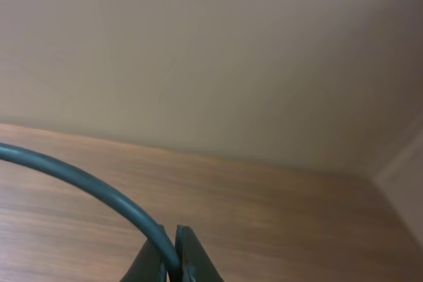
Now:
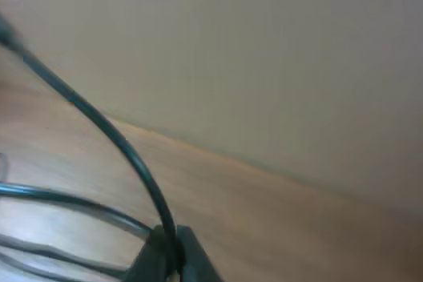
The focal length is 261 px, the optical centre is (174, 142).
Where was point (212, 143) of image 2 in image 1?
[95, 126]
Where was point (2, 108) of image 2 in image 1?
out of view
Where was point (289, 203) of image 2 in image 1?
[173, 168]
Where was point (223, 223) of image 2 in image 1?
hidden
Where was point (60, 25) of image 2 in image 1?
out of view
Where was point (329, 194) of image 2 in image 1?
[205, 154]
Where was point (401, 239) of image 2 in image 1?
[257, 177]
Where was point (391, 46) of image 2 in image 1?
[224, 21]
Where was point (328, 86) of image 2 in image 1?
[186, 59]
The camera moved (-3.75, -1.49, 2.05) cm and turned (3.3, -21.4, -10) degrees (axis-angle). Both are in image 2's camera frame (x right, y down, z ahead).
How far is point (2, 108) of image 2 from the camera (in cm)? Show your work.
Same point in image 1: out of view, so can't triangulate
Depth by eye ≈ 76.5 cm
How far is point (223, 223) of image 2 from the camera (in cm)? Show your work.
Same point in image 1: hidden, so can't triangulate
Depth by eye ≈ 49.7 cm
